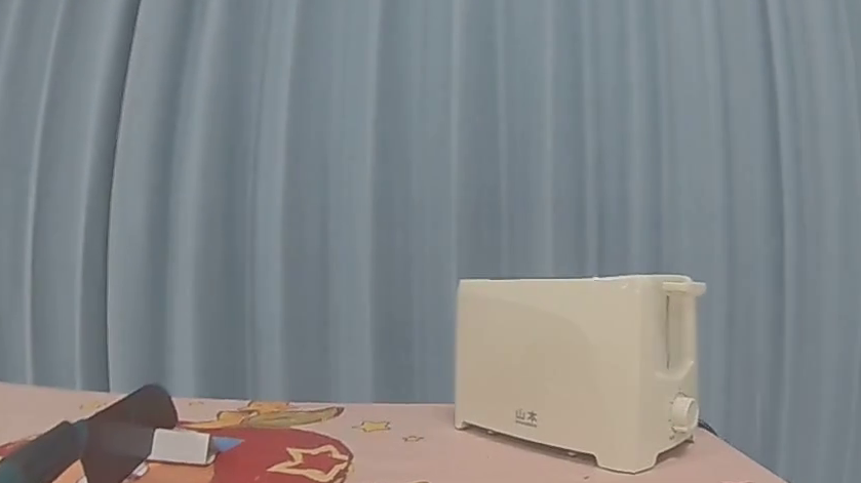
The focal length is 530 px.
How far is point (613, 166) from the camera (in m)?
1.152
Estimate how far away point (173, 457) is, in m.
0.395
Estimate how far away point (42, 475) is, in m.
0.234
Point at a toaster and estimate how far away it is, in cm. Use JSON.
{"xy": [561, 363], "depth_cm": 44.5}
